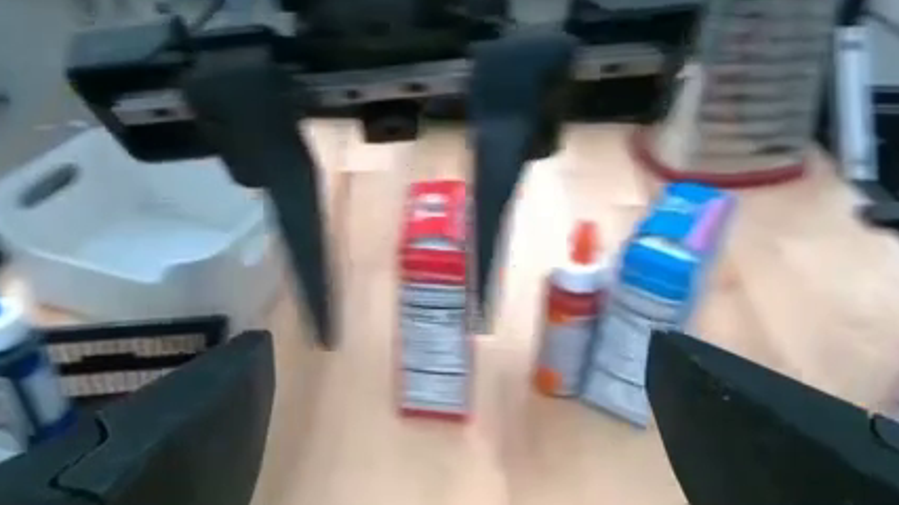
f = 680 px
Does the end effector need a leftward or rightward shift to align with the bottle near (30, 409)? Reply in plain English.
To center on the bottle near (30, 409), the arm must translate left.
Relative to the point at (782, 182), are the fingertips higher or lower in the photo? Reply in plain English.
The fingertips are lower in the photo.
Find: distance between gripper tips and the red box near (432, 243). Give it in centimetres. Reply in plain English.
The red box near (432, 243) is located 23.3 centimetres from the end effector's fingertips.
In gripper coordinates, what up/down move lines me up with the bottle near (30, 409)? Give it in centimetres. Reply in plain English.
The up/down offset of the bottle near (30, 409) from the tool axis, in the gripper's frame, is 14.9 centimetres down.
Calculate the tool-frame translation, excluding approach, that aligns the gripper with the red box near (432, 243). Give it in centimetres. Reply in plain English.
Aligning the claw with the red box near (432, 243) in the gripper frame takes 0.4 centimetres right and 5.9 centimetres down.
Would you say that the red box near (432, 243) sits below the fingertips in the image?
No.
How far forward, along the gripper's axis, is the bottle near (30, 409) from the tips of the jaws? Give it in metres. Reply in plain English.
Depth-wise, along the approach, the bottle near (30, 409) lies in front of the fingers by 0.212 metres.
